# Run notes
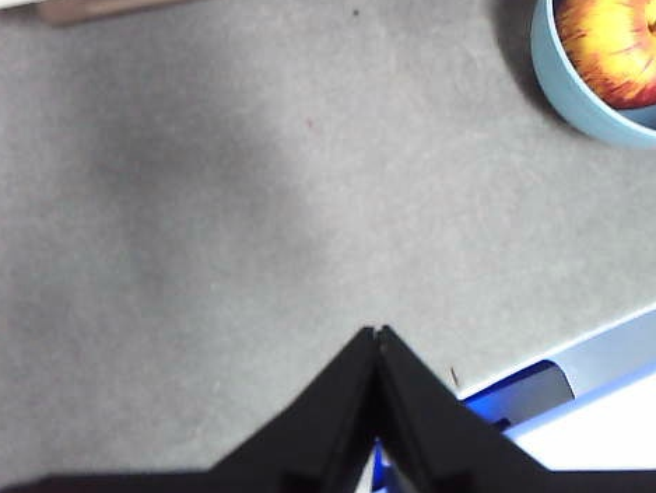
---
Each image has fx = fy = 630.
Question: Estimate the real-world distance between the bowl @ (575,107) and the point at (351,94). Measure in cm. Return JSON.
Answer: {"value_cm": 10.9}

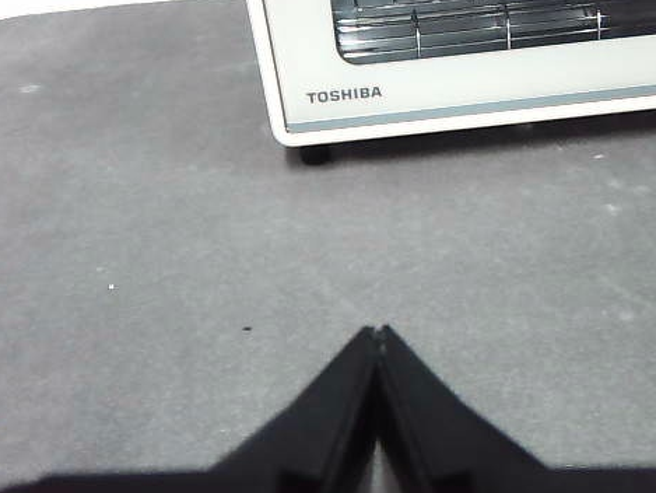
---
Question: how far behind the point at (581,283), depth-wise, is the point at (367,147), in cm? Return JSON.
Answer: {"value_cm": 11.5}

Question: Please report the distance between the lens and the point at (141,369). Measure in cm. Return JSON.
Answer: {"value_cm": 27.5}

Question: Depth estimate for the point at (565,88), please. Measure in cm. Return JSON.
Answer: {"value_cm": 34.5}

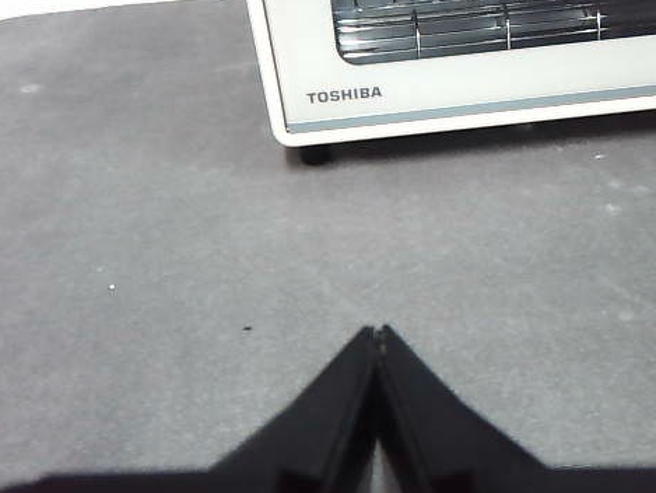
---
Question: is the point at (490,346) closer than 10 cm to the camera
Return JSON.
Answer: {"value": false}

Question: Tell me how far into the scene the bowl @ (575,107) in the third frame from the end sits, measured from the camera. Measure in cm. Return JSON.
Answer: {"value_cm": 29.3}

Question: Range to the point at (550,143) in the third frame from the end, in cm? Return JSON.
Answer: {"value_cm": 33.1}

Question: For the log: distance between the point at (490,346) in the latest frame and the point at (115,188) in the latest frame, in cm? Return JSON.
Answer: {"value_cm": 24.6}

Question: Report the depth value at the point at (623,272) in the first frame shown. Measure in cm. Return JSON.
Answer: {"value_cm": 32.3}

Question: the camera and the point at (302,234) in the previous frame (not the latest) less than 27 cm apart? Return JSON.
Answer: {"value": false}

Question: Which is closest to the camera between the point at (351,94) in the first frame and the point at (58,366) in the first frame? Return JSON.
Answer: {"value": "point at (58,366) in the first frame"}

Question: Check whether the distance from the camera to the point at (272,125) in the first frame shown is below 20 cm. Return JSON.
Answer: {"value": false}

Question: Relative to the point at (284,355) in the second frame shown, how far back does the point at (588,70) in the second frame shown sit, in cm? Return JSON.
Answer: {"value_cm": 6.9}

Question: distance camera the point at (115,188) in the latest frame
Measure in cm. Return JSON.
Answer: {"value_cm": 39.1}

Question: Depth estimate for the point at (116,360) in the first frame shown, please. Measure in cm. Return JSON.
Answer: {"value_cm": 27.4}

